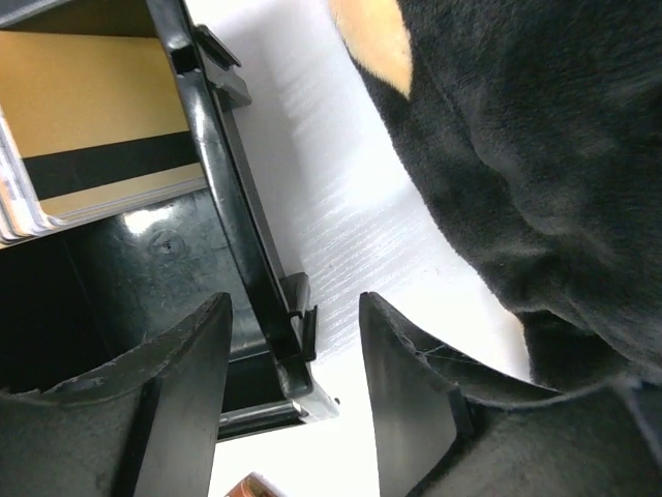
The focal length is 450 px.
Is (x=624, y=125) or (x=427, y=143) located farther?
(x=427, y=143)

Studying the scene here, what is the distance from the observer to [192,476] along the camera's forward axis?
9.2cm

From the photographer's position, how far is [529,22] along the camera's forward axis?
0.111m

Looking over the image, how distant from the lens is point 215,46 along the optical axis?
14.1 centimetres

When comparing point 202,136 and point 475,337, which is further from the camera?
point 475,337

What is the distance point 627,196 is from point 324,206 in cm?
11.7

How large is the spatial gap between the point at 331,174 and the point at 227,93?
66 mm

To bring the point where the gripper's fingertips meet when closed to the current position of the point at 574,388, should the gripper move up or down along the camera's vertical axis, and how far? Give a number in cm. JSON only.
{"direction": "down", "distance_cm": 3.7}

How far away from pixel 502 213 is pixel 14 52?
172 mm

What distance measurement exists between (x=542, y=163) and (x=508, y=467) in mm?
109

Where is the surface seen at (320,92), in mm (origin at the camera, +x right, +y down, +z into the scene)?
(-5, -68, 197)

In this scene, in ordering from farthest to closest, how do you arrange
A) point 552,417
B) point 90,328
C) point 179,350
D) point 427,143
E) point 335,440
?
point 335,440 → point 90,328 → point 427,143 → point 179,350 → point 552,417

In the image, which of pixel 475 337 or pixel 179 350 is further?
pixel 475 337

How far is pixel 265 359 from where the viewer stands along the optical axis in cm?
21.8

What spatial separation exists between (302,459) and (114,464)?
0.641 feet

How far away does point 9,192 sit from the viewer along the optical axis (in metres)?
0.132

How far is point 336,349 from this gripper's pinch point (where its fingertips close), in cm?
8.0

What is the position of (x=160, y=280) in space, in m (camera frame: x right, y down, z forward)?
(-0.083, 0.015, 0.213)

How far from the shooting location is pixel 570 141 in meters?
0.124

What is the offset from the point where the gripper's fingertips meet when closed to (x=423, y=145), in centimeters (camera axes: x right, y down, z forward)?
(5.0, -5.9, 3.5)

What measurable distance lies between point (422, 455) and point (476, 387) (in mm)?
15

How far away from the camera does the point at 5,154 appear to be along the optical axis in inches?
5.07

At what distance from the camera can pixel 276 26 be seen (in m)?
0.192

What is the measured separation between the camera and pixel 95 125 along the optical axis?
0.455 ft

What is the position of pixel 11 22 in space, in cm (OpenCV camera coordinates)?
(-9.0, -6.4, 11.9)

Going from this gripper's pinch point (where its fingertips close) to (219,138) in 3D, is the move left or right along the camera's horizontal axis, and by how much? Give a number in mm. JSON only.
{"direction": "left", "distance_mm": 19}

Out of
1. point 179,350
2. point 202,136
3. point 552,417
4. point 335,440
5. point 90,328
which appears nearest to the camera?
point 552,417
